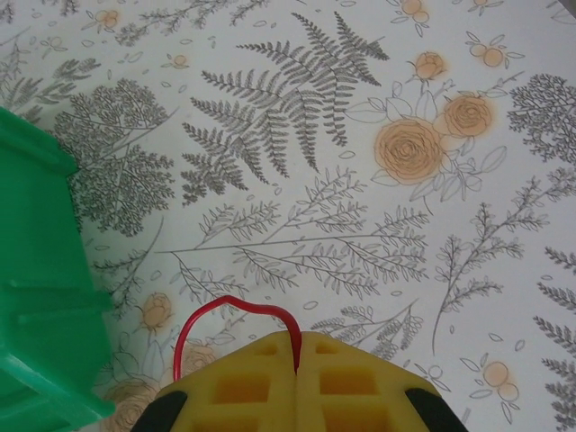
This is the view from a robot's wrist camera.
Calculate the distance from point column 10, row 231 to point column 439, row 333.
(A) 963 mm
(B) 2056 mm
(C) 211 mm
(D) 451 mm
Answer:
(C) 211 mm
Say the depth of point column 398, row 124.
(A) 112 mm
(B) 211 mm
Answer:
(B) 211 mm
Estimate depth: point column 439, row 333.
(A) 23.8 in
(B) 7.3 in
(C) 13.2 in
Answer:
(B) 7.3 in
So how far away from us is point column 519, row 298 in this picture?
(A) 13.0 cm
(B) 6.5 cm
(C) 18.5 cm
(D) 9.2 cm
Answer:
(C) 18.5 cm
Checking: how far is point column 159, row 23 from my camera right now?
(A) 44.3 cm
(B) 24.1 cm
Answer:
(B) 24.1 cm
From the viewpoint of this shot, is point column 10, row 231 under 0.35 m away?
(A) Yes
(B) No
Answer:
(A) Yes
